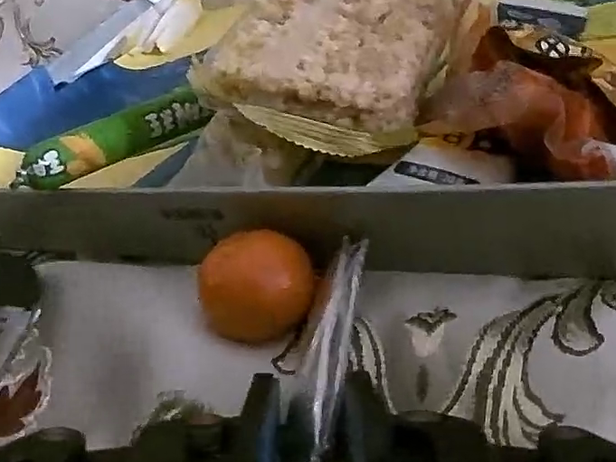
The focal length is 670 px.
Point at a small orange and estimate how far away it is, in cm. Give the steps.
Position in the image: (256, 278)
Edges: (256, 230), (256, 344)
Apparent size = 344 - 230 = 114 px
Actual size: about 3.2 cm
Distance from the camera = focal length * actual size / apparent size = 670 * 3.2 / 114 = 18.8 cm
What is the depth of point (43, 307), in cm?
21.2
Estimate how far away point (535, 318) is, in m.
0.160
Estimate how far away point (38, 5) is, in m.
0.478
